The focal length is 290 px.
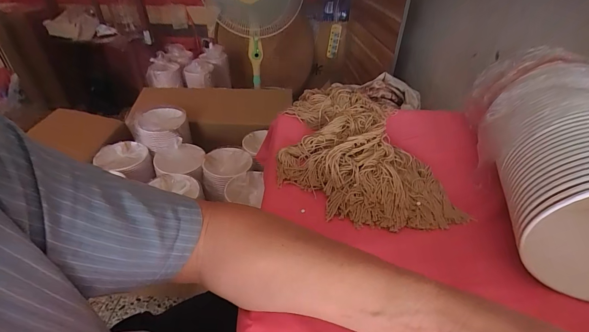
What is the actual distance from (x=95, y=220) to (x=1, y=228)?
2.25 inches

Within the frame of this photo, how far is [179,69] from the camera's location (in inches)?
68.00

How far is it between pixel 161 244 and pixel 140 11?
78.54 inches

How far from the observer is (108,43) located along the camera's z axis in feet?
6.399

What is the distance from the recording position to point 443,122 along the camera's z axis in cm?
60.2

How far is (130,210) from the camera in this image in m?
0.259

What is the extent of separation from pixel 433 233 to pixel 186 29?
2.297m

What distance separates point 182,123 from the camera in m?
1.052

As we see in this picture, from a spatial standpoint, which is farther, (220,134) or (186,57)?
(186,57)

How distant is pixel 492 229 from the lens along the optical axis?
0.388 meters

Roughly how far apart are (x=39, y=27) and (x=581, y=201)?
2639 mm

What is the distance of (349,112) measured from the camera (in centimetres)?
52.0

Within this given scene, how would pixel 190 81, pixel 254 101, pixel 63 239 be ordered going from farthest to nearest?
pixel 190 81 > pixel 254 101 > pixel 63 239

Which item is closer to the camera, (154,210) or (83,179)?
(83,179)

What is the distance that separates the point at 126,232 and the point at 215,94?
3.748ft

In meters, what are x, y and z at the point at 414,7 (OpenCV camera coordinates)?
(0.541, -0.714, 1.326)

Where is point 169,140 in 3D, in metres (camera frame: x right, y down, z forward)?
(-0.439, -0.090, 1.034)

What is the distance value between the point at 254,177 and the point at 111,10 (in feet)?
5.710

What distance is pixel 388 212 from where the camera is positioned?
394 millimetres

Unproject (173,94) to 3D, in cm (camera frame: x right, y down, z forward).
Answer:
(-56.3, -33.2, 136.1)

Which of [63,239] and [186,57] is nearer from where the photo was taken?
[63,239]

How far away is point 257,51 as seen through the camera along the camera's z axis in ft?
4.707

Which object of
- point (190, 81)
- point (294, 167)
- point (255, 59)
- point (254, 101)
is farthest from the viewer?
point (190, 81)
